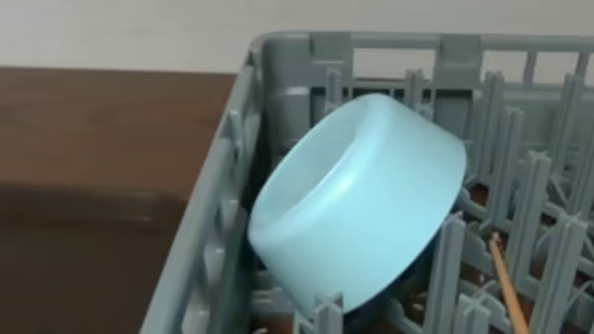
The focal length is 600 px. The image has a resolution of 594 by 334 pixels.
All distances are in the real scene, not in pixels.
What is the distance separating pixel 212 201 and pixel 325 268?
0.056 meters

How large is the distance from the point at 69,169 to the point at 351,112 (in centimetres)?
26.9

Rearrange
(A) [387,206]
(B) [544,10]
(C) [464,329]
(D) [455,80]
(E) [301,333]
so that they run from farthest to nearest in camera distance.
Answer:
(B) [544,10], (D) [455,80], (E) [301,333], (A) [387,206], (C) [464,329]

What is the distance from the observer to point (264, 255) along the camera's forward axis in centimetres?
28.0

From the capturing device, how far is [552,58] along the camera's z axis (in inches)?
17.84

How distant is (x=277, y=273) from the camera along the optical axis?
0.280 metres

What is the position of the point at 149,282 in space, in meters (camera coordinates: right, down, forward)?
(-0.084, 0.067, 0.359)

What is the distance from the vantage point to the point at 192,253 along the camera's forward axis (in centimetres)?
22.9

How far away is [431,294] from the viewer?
27.9 cm

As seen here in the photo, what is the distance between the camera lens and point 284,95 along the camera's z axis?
0.451 meters

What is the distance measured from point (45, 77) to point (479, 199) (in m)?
0.449

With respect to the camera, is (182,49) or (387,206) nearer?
(387,206)

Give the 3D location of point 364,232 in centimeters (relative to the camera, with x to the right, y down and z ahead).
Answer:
(2.9, 2.7, 25.0)

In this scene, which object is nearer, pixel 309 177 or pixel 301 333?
pixel 309 177

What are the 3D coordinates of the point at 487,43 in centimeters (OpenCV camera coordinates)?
(13.9, -8.9, 42.5)

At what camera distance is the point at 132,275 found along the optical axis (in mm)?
366

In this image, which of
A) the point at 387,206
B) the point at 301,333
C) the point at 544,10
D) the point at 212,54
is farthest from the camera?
the point at 212,54

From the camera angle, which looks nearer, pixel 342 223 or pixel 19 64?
pixel 342 223

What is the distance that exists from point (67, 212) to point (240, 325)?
17.8cm

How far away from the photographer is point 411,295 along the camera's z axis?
0.322m

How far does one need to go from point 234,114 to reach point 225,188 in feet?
0.178

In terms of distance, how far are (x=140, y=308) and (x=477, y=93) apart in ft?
0.905

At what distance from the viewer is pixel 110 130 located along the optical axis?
0.527 m
